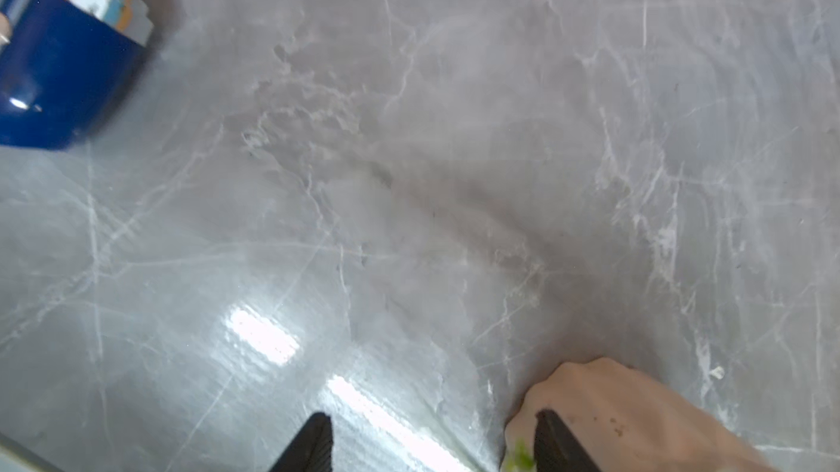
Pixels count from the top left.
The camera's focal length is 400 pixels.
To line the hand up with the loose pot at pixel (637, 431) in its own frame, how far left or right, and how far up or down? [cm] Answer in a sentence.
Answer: It's 6.7cm right and 3.5cm down in the gripper's frame.
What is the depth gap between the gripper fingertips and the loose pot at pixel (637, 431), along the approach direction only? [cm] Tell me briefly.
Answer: About 2.5cm along the axis.
